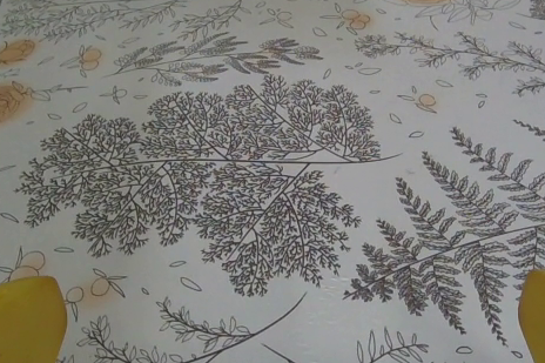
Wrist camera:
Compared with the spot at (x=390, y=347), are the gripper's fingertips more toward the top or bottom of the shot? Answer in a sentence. The gripper's fingertips are nearer the top of the shot than the spot at (x=390, y=347).
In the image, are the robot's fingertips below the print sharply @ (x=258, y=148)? Yes.
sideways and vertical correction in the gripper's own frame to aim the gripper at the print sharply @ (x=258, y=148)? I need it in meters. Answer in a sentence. The gripper should go 0.012 m to the left and 0.024 m down.
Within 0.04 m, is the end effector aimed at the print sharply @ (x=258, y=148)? yes
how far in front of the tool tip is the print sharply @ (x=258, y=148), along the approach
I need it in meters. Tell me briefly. 0.110 m.
